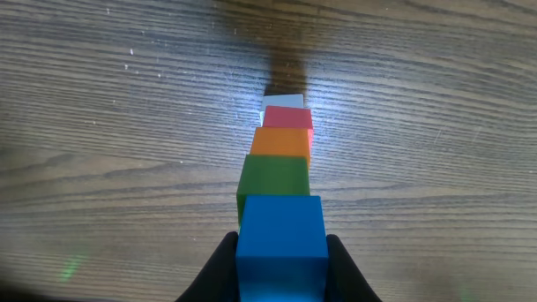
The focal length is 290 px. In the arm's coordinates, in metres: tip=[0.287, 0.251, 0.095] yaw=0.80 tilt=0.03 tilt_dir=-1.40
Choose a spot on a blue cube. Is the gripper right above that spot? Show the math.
Blue cube: at (280, 256)
Spot straight below the gripper: (281, 250)
Error right in the picture ≈ 0.001 m
Error up in the picture ≈ 0.016 m, after correcting for the viewing angle (in raw pixels, the point is below the landing spot)
Picture right, in the arm's axes = (cos(yaw), sin(yaw)) = (cos(0.80), sin(0.80)) = (0.697, 0.717)
Picture up, in the arm's axes = (-sin(yaw), cos(yaw)) = (-0.717, 0.697)
Move = error right × picture right + error up × picture up = 0.001 × (0.697, 0.717) + 0.016 × (-0.717, 0.697) = (-0.011, 0.012) m
New position = tip + move = (0.287, 0.251) + (-0.011, 0.012) = (0.276, 0.263) m
Length of the move = √((-0.011)² + 0.012²) = 0.016 m
Lined up (within 0.02 m)? 0.016 < 0.02, so yes
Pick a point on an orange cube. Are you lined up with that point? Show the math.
Orange cube: at (277, 141)
Spot straight below the gripper: (281, 250)
Error right in the picture ≈ -0.004 m
Error up in the picture ≈ 0.020 m
Picture right, in the arm's axes = (cos(yaw), sin(yaw)) = (cos(0.80), sin(0.80)) = (0.697, 0.717)
Picture up, in the arm's axes = (-sin(yaw), cos(yaw)) = (-0.717, 0.697)
Move = error right × picture right + error up × picture up = -0.004 × (0.697, 0.717) + 0.020 × (-0.717, 0.697) = (-0.017, 0.011) m
New position = tip + move = (0.287, 0.251) + (-0.017, 0.011) = (0.270, 0.262) m
Length of the move = √((-0.017)² + 0.011²) = 0.02025 m
Lined up (within 0.02 m)? 0.02025 ≥ 0.02, so no
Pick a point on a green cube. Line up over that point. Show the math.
Green cube: at (273, 173)
Spot straight below the gripper: (281, 250)
Error right in the picture ≈ -0.004 m
Error up in the picture ≈ 0.017 m
Picture right, in the arm's axes = (cos(yaw), sin(yaw)) = (cos(0.80), sin(0.80)) = (0.697, 0.717)
Picture up, in the arm's axes = (-sin(yaw), cos(yaw)) = (-0.717, 0.697)
Move = error right × picture right + error up × picture up = -0.004 × (0.697, 0.717) + 0.017 × (-0.717, 0.697) = (-0.015, 0.009) m
New position = tip + move = (0.287, 0.251) + (-0.015, 0.009) = (0.272, 0.260) m
Length of the move = √((-0.015)² + 0.009²) = 0.017 m
Already lined up (within 0.02 m)? 0.017 < 0.02, so yes
